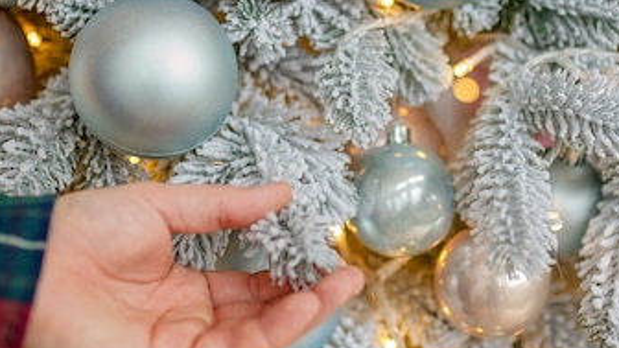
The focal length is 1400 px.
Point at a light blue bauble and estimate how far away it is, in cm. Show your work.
Location: (153, 74)
Endpoints: (69, 65), (236, 83)
Size in pixels = sqrt((236 - 69)^2 + (83 - 65)^2) = 168 px
True size: about 8.0 cm
Depth = focal length * true size / size in pixels = 1400 * 8.0 / 168 = 66.7 cm
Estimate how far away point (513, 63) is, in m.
0.75
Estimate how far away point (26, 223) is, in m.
0.63
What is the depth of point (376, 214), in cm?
73.3
